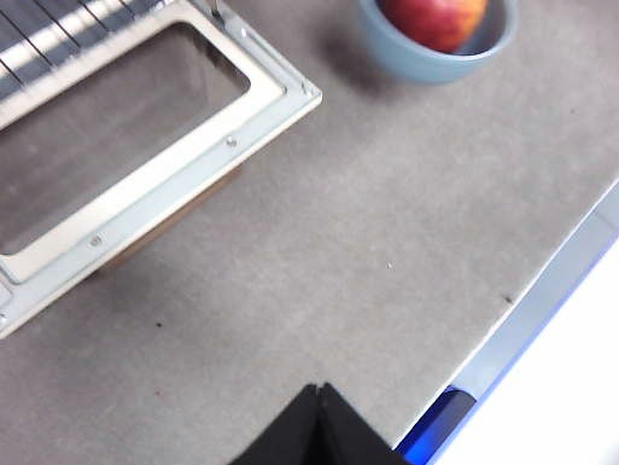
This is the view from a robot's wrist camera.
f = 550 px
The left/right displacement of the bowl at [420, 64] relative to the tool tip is 7.8 centimetres right.
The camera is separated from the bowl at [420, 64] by 42.3 centimetres.
